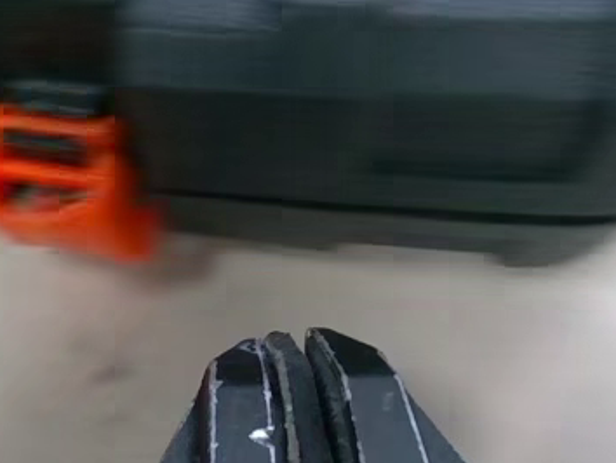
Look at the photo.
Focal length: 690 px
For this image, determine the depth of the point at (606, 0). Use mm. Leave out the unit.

106

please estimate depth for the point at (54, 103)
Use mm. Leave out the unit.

114

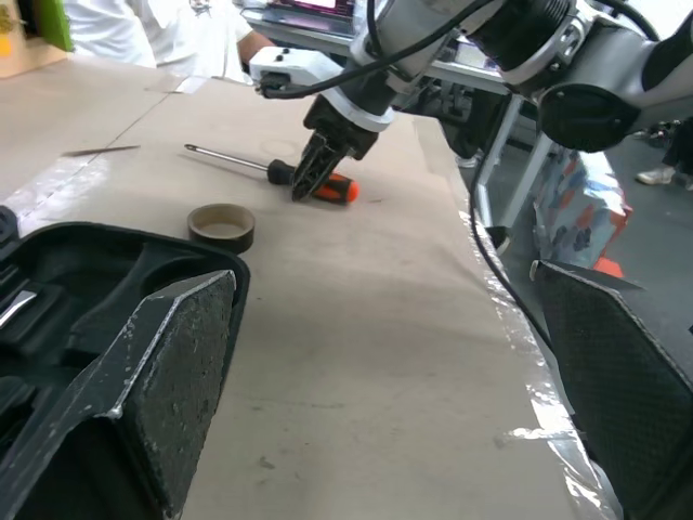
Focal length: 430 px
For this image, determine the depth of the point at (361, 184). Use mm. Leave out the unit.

448

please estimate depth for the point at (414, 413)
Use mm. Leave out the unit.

236

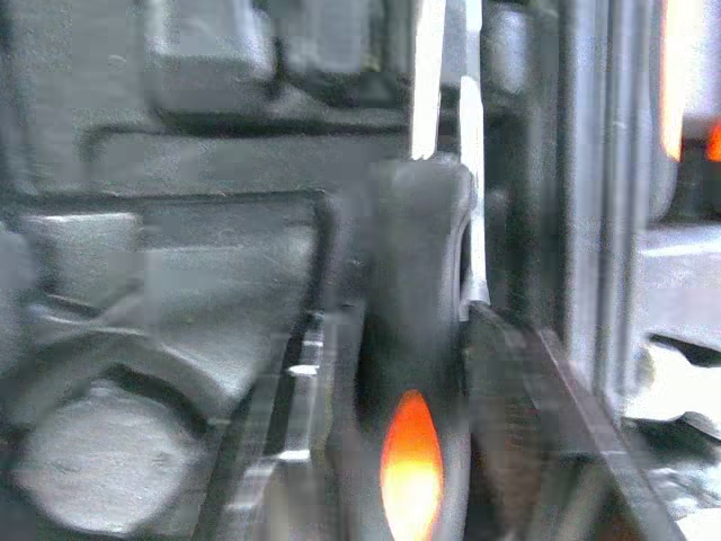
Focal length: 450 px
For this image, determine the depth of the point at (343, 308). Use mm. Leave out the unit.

84

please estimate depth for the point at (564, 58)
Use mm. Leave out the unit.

100

